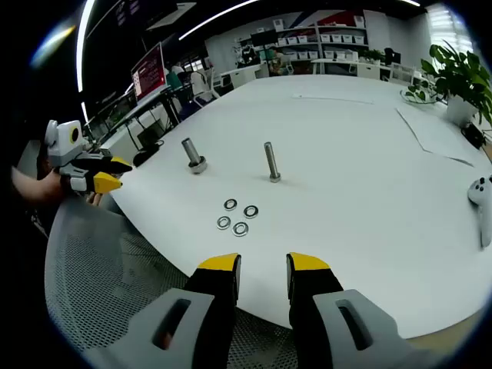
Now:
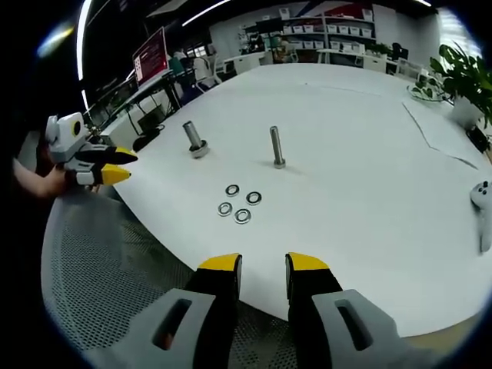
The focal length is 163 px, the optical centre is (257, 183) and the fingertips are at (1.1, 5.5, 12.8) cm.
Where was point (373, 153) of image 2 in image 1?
[367, 161]
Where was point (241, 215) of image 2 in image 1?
[239, 228]
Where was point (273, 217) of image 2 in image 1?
[269, 227]
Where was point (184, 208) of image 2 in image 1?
[183, 222]
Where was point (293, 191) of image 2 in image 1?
[288, 203]
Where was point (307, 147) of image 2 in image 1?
[302, 159]
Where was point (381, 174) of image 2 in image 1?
[375, 182]
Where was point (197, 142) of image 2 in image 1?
[195, 158]
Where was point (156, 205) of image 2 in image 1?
[156, 219]
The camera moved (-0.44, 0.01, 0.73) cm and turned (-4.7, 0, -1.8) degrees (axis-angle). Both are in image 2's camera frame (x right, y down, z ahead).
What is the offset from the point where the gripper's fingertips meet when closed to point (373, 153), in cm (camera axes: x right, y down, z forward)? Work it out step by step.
In image 1: (367, 161)
Lens distortion: too large to triangulate
Estimated depth ≈ 20.4 cm
Right of the camera ≈ 18.3 cm
Down from the camera ≈ -4.8 cm
Offset = (right, down, depth) − fingertips = (18.3, -4.8, 20.4) − (1.1, 5.5, 12.8) = (17.2, -10.3, 7.6) cm
If I closed now, would that point be between the fingertips? no
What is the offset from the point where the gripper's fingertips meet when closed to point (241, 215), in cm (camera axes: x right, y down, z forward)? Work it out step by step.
In image 1: (239, 228)
Lens distortion: small
With the camera's turn undone = (239, 228) rotated by (4.7, 0, 1.8) degrees = (238, 213)
Disparity in x = 238 − 241 = -3 px, too small to triangulate
Estimated depth ≈ 18.7 cm
Right of the camera = (x − centre x) × depth / focal length = (241 − 257) × 18.7 / 163 = -1.8 cm
Down from the camera = (y − centre y) × depth / focal length = (215 − 183) × 18.7 / 163 = 3.7 cm
Offset = (right, down, depth) − fingertips = (-1.8, 3.7, 18.7) − (1.1, 5.5, 12.8) = (-2.9, -1.8, 5.9) cm
If I closed now, would that point be between the fingertips? no
